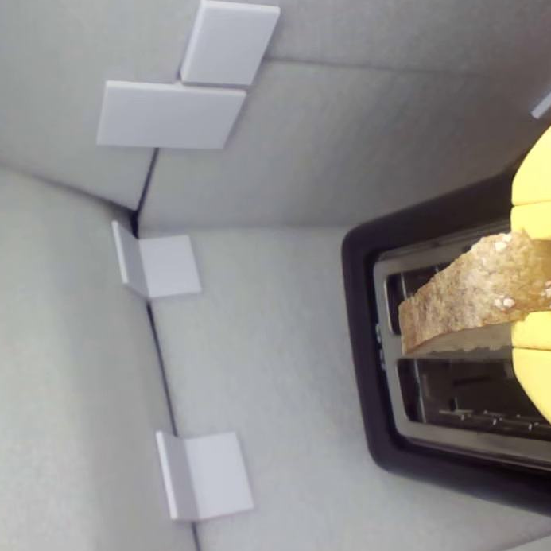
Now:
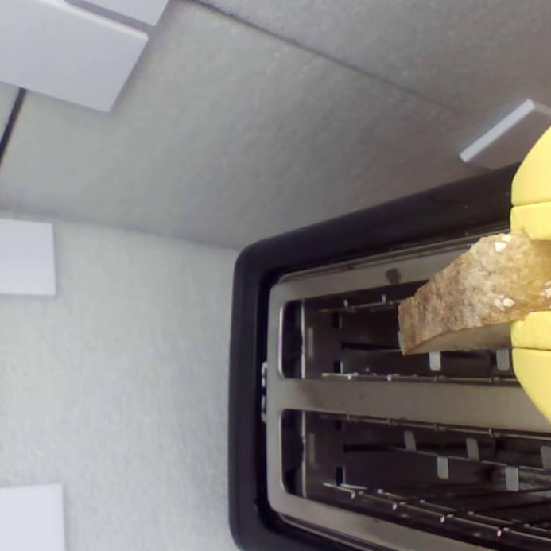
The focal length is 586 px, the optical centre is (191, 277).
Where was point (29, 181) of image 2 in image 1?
[167, 208]
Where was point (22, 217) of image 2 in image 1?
[165, 234]
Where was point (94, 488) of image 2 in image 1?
[258, 432]
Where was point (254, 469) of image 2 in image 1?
[380, 406]
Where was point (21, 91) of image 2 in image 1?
[156, 149]
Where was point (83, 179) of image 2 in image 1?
[208, 198]
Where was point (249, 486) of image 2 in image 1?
[379, 419]
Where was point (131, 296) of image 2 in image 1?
[259, 281]
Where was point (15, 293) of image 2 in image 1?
[172, 294]
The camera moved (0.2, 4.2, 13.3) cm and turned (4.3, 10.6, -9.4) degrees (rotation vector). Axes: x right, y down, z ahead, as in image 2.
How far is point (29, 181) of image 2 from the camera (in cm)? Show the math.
Same point in image 1: (167, 208)
Lens distortion: small
Corrected for the turn = (167, 208) rotated by (-4.3, -10.6, 9.4) degrees = (66, 239)
Shift in y = 239 - 181 = 58 px
Pixels from centre = 239 - 277 = -38 px
Depth = (focal length * move down - pixels from centre * move ahead) / shift = (586 * 4.2 - (-38) * 13.3) / 58 = (2461.2 - (-505.4)) / 58 = 2966.6 / 58 = 51.1 cm
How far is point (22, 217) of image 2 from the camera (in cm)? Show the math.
Same point in image 1: (165, 234)
Lens distortion: small
Corrected for the turn = (165, 234) rotated by (-4.3, -10.6, 9.4) degrees = (59, 265)
Shift in y = 265 - 217 = 48 px
Pixels from centre = 265 - 277 = -12 px
Depth = (focal length * move down - pixels from centre * move ahead) / shift = (586 * 4.2 - (-12) * 13.3) / 48 = (2461.2 - (-159.6)) / 48 = 2620.8 / 48 = 54.6 cm
